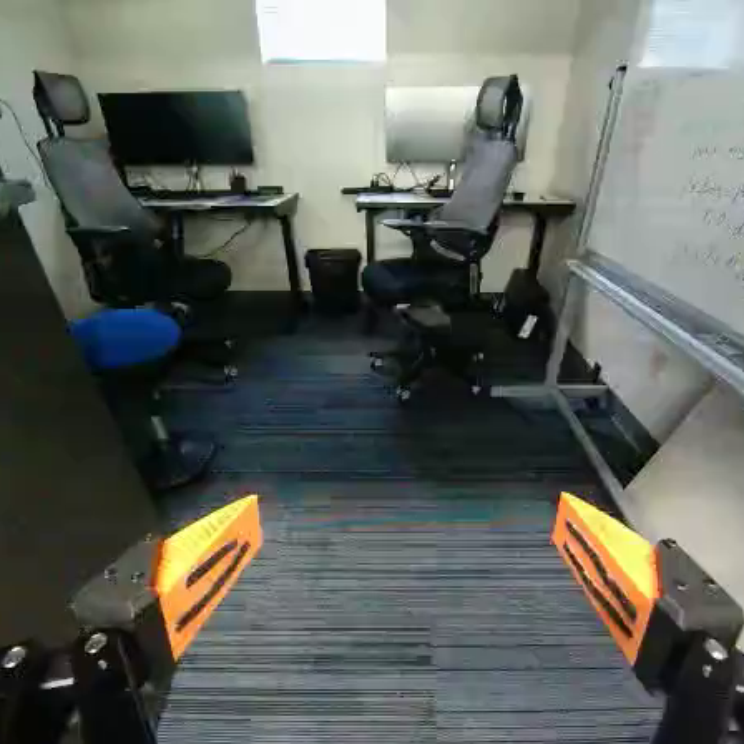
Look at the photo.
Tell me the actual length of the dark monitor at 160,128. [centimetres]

80.5 centimetres.

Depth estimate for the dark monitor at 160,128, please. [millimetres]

2276 millimetres.

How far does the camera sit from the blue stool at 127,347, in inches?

44.0 inches.

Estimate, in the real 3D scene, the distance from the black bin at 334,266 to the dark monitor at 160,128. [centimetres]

122.7 centimetres.

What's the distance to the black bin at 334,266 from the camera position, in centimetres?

270.1 centimetres.

